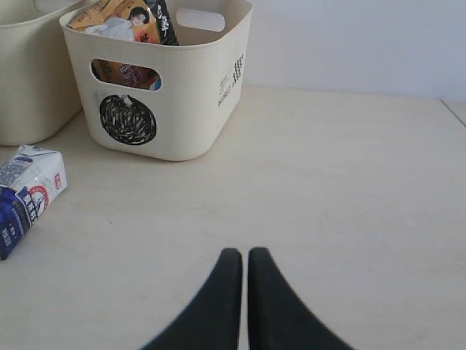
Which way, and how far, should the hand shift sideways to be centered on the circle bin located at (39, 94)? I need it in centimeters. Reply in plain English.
The side-to-side move that centers the gripper on the circle bin located at (39, 94) is 23.5 centimetres to the left.

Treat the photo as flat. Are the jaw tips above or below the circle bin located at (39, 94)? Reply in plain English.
In the photo, the jaw tips are below the circle bin located at (39, 94).

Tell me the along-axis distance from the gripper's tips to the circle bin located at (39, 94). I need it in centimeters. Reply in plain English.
To be level with the circle bin located at (39, 94), the gripper must still advance 34.8 centimetres.

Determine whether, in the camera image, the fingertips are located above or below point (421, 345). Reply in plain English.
In the camera image, the fingertips are above point (421, 345).

